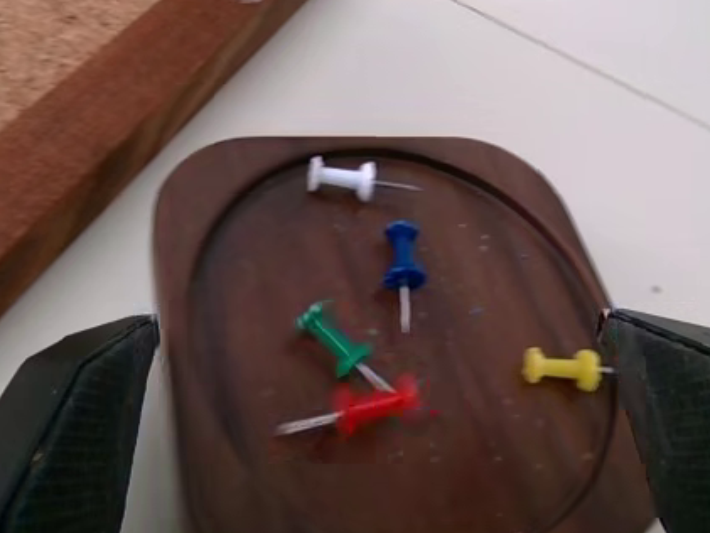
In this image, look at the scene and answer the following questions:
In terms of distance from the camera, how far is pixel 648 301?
0.175 meters

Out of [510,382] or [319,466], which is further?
[510,382]

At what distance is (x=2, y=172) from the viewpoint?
0.382 ft

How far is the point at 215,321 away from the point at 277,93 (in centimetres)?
7.3

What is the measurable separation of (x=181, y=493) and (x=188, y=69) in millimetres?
88

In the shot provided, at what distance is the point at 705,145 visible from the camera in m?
0.221

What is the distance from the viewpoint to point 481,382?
13.4 centimetres

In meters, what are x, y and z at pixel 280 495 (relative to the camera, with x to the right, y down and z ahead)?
(-0.012, 0.038, 0.108)

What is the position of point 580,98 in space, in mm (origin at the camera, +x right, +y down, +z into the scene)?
(70, -53, 212)

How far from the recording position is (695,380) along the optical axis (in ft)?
0.268

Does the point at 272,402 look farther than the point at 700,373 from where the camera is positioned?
Yes

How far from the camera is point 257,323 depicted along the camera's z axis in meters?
0.123

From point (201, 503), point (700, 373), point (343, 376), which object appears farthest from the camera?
point (343, 376)

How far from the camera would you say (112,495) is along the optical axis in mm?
79

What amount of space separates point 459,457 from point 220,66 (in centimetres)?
10.1

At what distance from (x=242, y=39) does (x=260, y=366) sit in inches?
3.24

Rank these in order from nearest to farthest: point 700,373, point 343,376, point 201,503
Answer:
point 700,373, point 201,503, point 343,376

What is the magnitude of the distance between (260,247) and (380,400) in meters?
0.038

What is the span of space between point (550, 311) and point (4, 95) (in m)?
0.122

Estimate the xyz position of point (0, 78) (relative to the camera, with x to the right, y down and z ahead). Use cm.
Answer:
(-7.1, -3.8, 12.8)

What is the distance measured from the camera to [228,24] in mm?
154

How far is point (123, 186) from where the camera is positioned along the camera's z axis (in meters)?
0.137

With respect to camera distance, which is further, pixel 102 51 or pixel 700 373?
pixel 102 51
